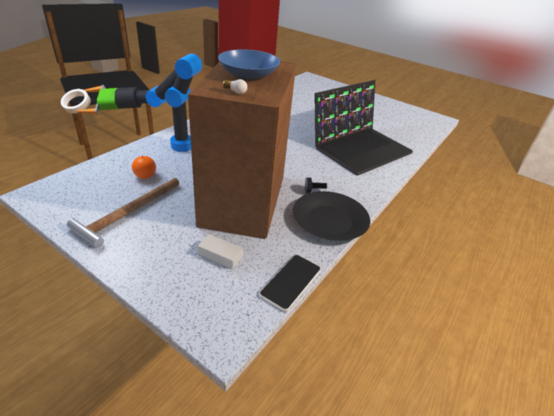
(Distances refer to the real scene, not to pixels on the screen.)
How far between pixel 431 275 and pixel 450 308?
7.73 inches

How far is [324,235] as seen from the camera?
99.9 cm

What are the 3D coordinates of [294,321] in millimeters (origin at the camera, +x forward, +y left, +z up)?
(1600, -75, -480)

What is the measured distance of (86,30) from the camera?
2.22 m

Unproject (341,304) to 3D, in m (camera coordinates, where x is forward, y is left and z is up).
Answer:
(1.691, -0.287, -0.432)

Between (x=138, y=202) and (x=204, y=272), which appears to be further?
(x=138, y=202)

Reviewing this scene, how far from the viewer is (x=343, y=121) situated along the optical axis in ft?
4.67

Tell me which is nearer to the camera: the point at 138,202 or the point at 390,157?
the point at 138,202

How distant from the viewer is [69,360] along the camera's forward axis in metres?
1.39

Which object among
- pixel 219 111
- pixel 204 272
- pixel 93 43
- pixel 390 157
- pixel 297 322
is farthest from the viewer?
pixel 93 43

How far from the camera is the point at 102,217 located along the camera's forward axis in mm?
962

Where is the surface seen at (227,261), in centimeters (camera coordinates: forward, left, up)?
(88.7, 11.6, -12.6)

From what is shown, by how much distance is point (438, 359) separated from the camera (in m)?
1.52

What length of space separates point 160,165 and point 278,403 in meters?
0.92

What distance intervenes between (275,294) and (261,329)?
0.09m

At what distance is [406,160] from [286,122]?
598 millimetres

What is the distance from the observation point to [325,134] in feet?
4.55

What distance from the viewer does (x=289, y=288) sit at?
85.3 cm

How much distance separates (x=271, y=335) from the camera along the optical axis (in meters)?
0.78

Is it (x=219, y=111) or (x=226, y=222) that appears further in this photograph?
(x=226, y=222)

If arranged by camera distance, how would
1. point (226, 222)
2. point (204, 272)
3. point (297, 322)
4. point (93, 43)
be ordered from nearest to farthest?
point (204, 272) → point (226, 222) → point (297, 322) → point (93, 43)

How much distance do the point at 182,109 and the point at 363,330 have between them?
1135 mm

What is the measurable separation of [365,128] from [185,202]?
81.6cm
